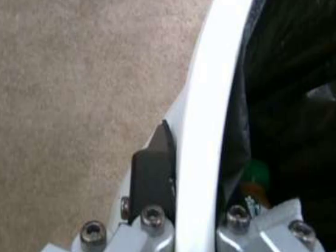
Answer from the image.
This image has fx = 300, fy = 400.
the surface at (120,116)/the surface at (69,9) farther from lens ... the surface at (69,9)
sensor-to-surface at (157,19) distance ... 634 mm
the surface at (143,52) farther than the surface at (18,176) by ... 160 mm
